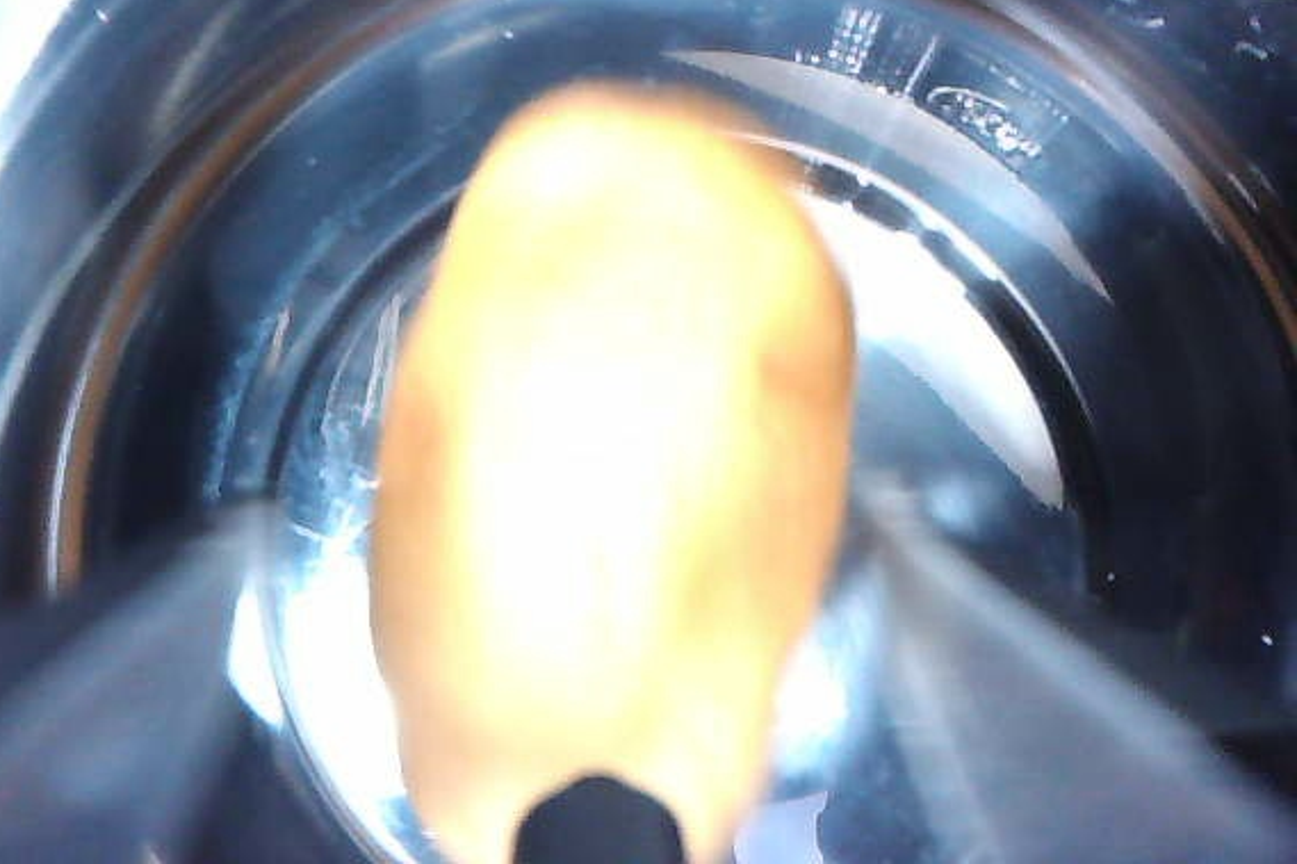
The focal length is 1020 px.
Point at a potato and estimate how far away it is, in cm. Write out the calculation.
Pixel: (614, 525)
Edges: (590, 776), (639, 99)
Span in the image = √((639 - 590)² + (776 - 99)²) = 679 px
True span ≈ 6.2 cm
Distance = focal length · true span / span in the image = 1020 · 6.2 / 679 = 9.3 cm
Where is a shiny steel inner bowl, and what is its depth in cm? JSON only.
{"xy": [46, 226], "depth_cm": 13.5}
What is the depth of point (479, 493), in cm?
8.9
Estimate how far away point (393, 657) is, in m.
0.09
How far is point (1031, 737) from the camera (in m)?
0.07
